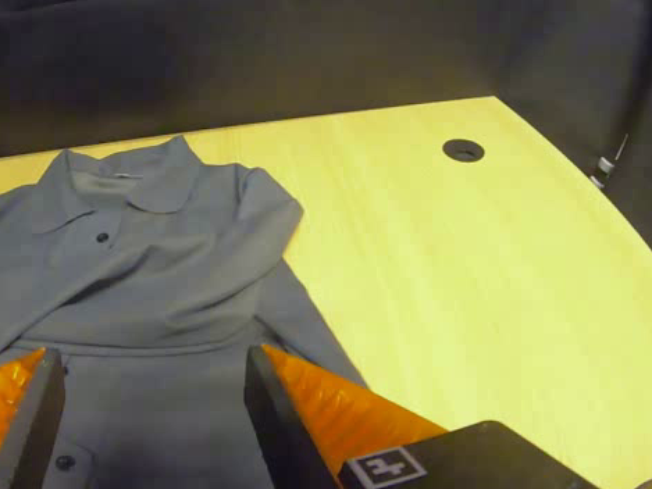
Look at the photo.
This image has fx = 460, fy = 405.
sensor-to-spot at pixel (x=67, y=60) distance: 41 cm
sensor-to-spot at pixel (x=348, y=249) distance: 43 cm
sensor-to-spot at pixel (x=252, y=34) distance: 46 cm
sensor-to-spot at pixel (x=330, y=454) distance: 10 cm
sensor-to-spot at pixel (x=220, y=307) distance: 36 cm
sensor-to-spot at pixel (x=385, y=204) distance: 48 cm
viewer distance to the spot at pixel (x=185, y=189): 48 cm
